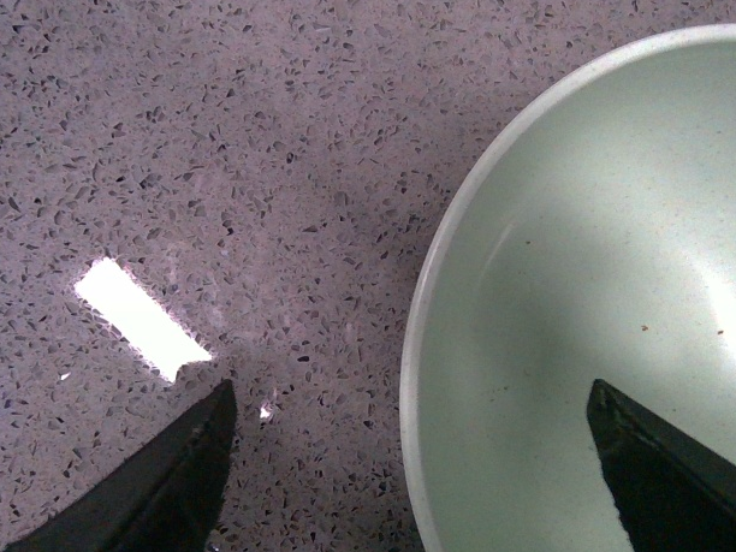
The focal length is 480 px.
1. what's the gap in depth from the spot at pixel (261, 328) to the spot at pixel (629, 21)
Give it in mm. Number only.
24
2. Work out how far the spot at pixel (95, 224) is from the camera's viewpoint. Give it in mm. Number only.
123
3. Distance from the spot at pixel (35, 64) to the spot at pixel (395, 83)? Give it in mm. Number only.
96
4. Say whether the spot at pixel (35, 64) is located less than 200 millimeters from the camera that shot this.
yes
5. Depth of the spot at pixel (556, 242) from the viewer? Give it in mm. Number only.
131
